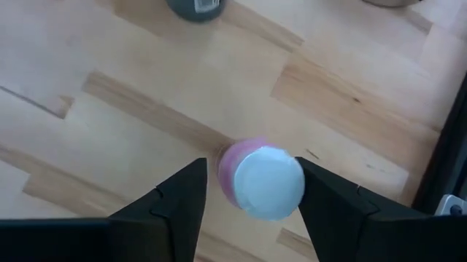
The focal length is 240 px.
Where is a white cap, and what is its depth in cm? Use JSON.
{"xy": [268, 177], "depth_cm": 8.4}
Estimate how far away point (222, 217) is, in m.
0.18
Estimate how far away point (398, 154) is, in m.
0.20
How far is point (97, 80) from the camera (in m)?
0.17
